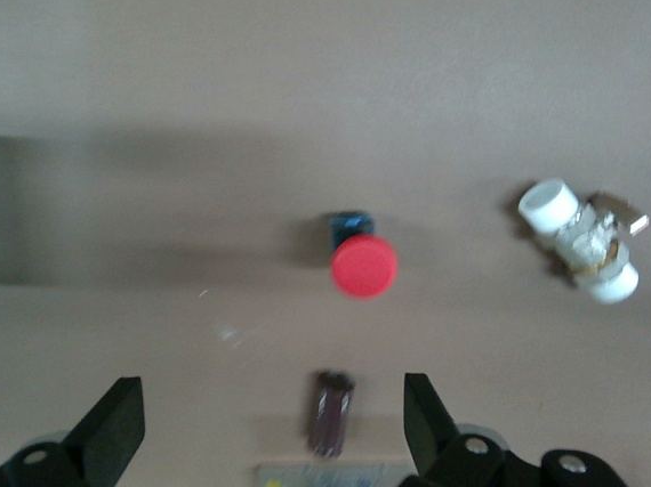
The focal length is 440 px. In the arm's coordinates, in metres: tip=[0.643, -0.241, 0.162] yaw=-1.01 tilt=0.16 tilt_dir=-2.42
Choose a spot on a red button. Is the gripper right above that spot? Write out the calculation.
Red button: at (363, 266)
Spot straight below the gripper: (284, 244)
Gap right in the image: about 0.049 m
Gap up in the image: about 0.008 m, after correcting for the viewing angle (in raw pixels, the point is below the landing spot)
Image right, in the arm's axes = (cos(yaw), sin(yaw)) = (cos(-1.01), sin(-1.01)) = (0.532, -0.847)
Image up, in the arm's axes = (-sin(yaw), cos(yaw)) = (0.847, 0.532)
Move = gap right * image right + gap up * image up = 0.049 * (0.532, -0.847) + 0.008 * (0.847, 0.532) = (0.033, -0.037) m
Target = tip + move = (0.643, -0.241) + (0.033, -0.037) = (0.676, -0.278) m
Distance to move = sqrt(0.033^2 + (-0.037)^2) = 0.050 m
Lined up (within 0.02 m)? 0.050 >= 0.02, so no
